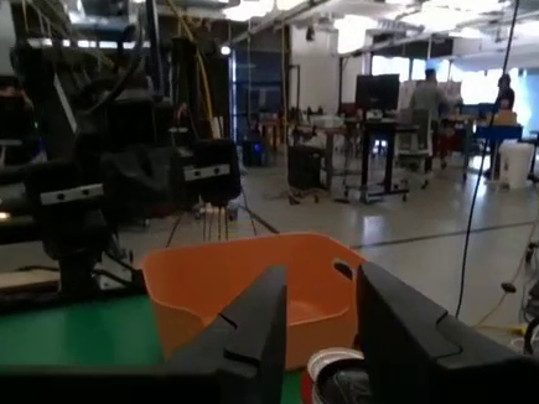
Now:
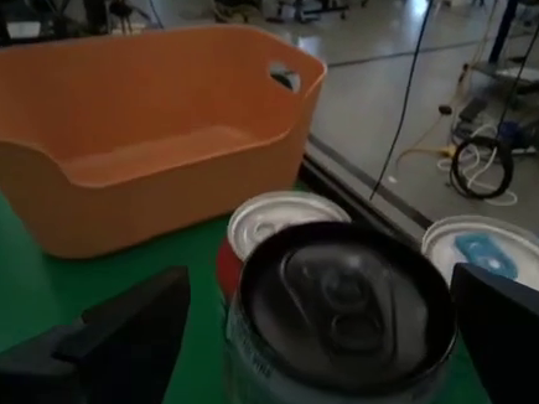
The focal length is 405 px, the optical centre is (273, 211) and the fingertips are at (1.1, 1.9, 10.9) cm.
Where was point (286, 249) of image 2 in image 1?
[336, 369]
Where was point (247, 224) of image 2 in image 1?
[317, 364]
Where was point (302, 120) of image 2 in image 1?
[357, 302]
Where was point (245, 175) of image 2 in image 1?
[315, 338]
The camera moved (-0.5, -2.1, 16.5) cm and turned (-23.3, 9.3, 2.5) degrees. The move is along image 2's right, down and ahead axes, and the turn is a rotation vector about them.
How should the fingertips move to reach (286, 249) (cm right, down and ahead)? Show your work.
Same point in image 1: (336, 369)
Lens distortion: small
Corrected for the turn = (336, 369) rotated by (23.3, -9.3, -2.5) degrees = (270, 195)
Shift in y = 195 - 249 = -54 px
Pixels from centre = 195 - 211 = -16 px
Depth = (focal length × move down - pixels from centre × move ahead) / shift = (405 × (-2.1) - (-16) × 16.5) / (-54) = (-850.5 - (-264)) / (-54) = -586.5 / (-54) = 10.9 cm
Right of the camera = (x - centre x) × depth / focal length = (286 - 273) × 10.9 / 405 = 0.3 cm
Down from the camera = (y - centre y) × depth / focal length = (249 - 211) × 10.9 / 405 = 1.0 cm
Offset = (right, down, depth) - fingertips = (0.3, 1.0, 10.9) - (1.1, 1.9, 10.9) = (-0.8, -0.9, 0.0) cm
Would the fingertips close on that exact spot? yes
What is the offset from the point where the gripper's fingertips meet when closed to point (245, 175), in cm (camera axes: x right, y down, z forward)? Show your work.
Same point in image 1: (315, 338)
Lens distortion: small
Corrected for the turn = (315, 338) rotated by (23.3, -9.3, -2.5) degrees = (250, 168)
Shift in y = 168 - 175 = -7 px, too small to triangulate
Estimated depth ≈ 33.7 cm
Right of the camera = (x - centre x) × depth / focal length = (245 - 273) × 33.7 / 405 = -2.3 cm
Down from the camera = (y - centre y) × depth / focal length = (175 - 211) × 33.7 / 405 = -3.0 cm
Offset = (right, down, depth) - fingertips = (-2.3, -3.0, 33.7) - (1.1, 1.9, 10.9) = (-3.4, -4.9, 22.8) cm
Would the fingertips close on that exact spot? no
